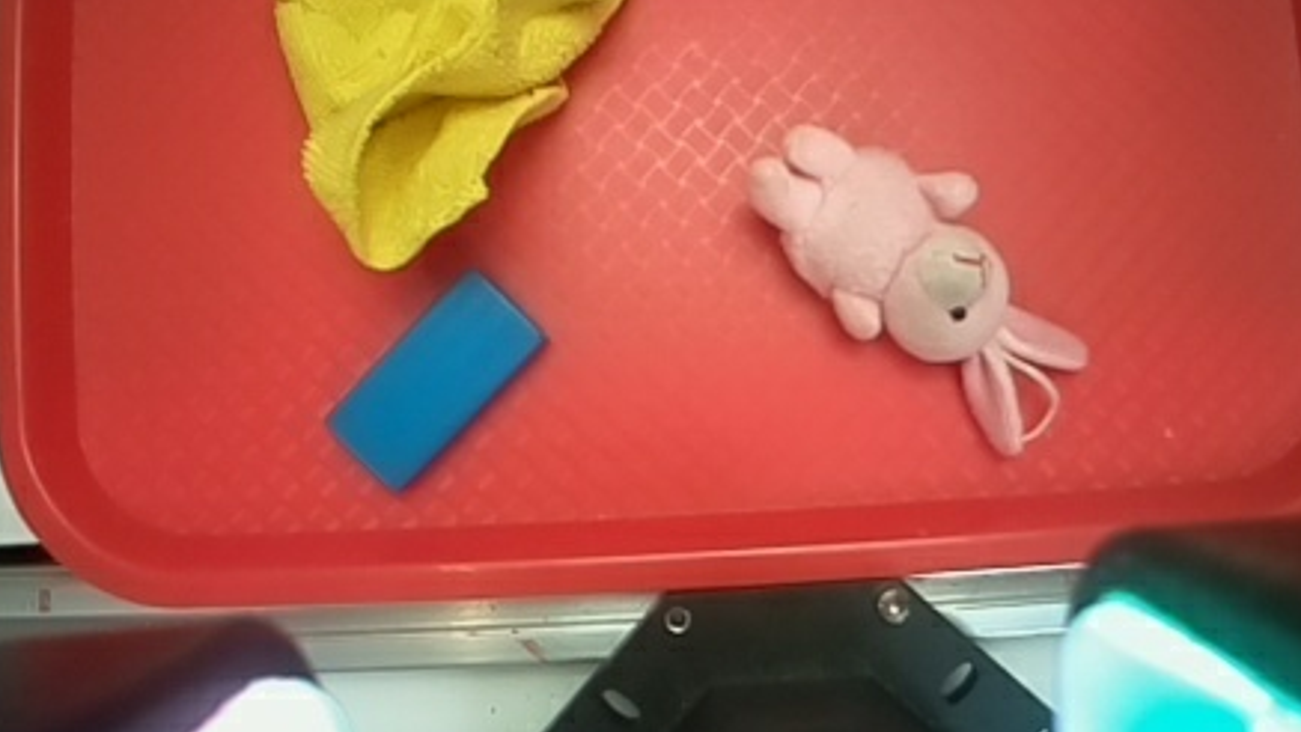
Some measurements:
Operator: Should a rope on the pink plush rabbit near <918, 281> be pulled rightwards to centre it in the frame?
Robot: no
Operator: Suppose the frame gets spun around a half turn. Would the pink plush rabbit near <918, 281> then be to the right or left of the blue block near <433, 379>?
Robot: left
